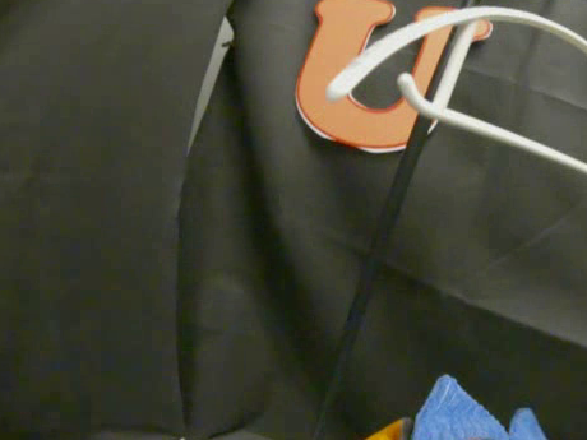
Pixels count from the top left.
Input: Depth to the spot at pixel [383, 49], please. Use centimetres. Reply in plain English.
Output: Along the camera's viewing axis, the spot at pixel [383, 49] is 14.1cm out.
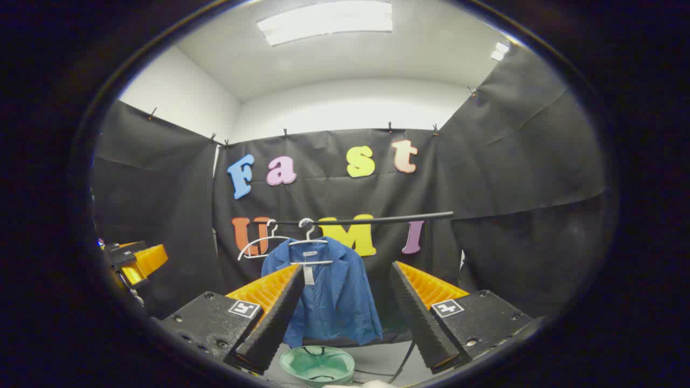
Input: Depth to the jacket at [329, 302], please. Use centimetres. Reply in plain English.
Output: Along the camera's viewing axis, the jacket at [329, 302] is 58.6cm out.
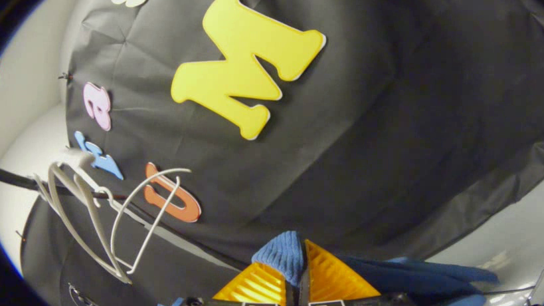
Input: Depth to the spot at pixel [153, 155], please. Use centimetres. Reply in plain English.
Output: Along the camera's viewing axis, the spot at pixel [153, 155] is 67.7cm out.
